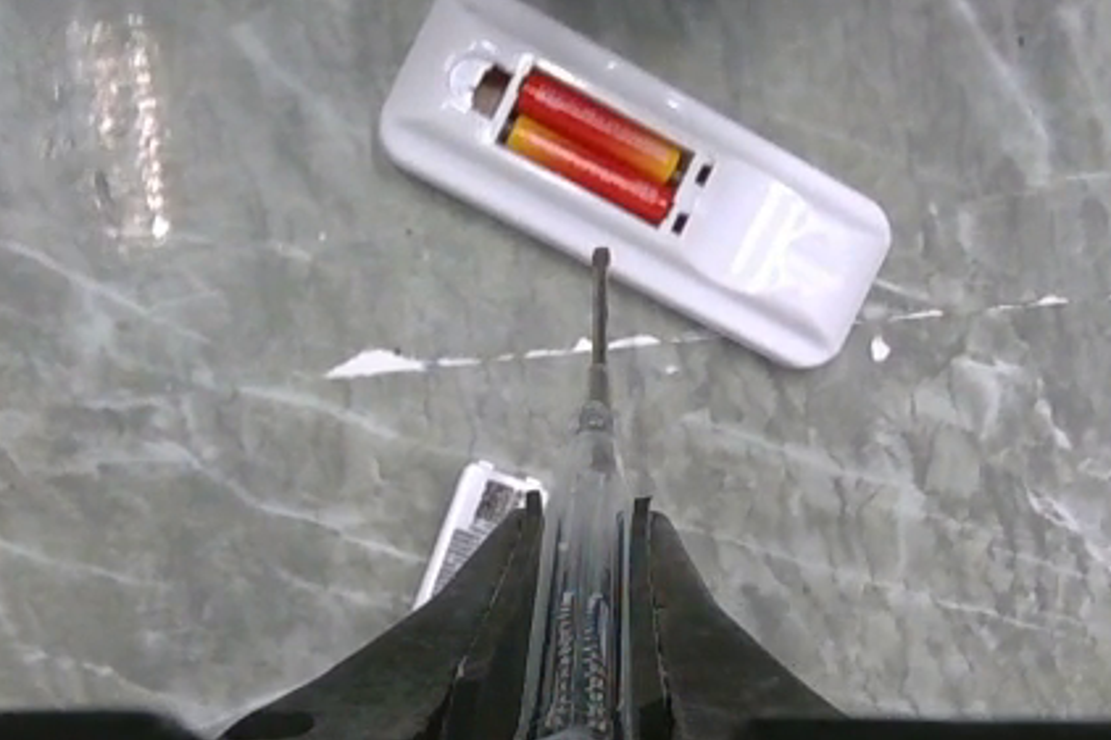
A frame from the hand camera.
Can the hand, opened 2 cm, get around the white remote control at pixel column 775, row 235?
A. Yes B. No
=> B
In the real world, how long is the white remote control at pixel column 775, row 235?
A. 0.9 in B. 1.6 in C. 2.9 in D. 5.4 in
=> D
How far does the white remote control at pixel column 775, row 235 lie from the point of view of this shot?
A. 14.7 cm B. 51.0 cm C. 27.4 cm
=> C
